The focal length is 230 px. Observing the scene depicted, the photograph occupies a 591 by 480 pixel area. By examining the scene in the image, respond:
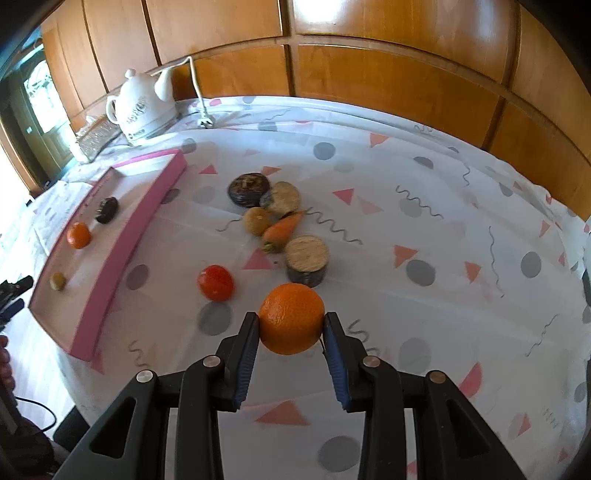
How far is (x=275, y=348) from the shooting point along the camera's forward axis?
11.1 cm

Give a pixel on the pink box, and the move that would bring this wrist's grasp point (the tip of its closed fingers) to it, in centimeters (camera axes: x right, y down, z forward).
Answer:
(125, 240), offset (-18.4, -5.5, 7.4)

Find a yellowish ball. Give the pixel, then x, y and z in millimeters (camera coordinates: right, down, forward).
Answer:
(257, 220), at (-31, -35, 211)

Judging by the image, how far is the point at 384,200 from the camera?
0.805ft

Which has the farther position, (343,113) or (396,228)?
(343,113)

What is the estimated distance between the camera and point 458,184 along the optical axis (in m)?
0.23

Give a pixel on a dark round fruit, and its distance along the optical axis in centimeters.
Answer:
(248, 189), 23.4 centimeters

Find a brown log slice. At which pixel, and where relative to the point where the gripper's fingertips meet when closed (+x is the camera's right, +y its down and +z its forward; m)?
(306, 260), offset (0.011, -0.034, 0.048)

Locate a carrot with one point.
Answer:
(282, 229)

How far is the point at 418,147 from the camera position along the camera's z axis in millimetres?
250

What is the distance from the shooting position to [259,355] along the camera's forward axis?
0.16 metres

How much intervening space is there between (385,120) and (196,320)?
0.41 m

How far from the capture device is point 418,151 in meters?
0.25

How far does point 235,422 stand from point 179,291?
12.6cm

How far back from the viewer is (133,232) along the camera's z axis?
21.7 cm

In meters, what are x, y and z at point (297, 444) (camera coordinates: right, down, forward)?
(0.004, 0.133, 0.120)

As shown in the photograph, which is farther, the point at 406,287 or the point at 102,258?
the point at 102,258

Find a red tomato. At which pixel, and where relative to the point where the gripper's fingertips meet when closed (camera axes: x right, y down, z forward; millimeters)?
(216, 282), offset (-61, -16, 46)

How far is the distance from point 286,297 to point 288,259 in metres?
0.07

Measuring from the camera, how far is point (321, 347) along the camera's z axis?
0.16m

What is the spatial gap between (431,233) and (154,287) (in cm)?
29.8

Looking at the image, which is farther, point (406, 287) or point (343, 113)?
point (343, 113)

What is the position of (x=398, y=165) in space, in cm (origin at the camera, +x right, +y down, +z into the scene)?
(14.4, -12.3, 26.4)
